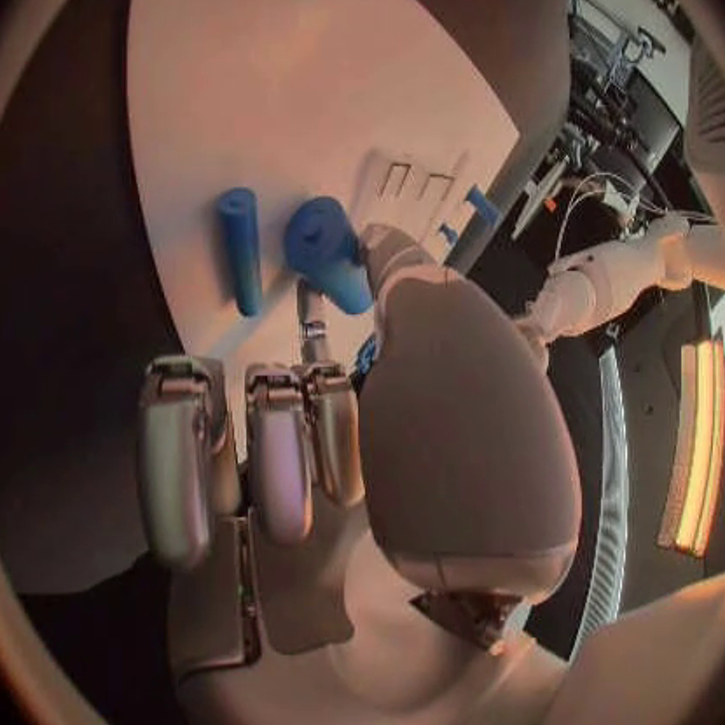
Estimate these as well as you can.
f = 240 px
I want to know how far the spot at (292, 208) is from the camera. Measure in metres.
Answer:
approximately 0.101 metres
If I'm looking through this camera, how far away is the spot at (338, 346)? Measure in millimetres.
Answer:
approximately 274 millimetres
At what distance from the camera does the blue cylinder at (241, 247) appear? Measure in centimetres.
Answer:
approximately 7.8 centimetres
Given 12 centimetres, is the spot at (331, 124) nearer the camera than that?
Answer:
yes
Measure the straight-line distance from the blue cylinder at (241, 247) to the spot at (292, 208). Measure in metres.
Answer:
approximately 0.035 metres
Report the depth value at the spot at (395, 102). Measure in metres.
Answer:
approximately 0.090 metres
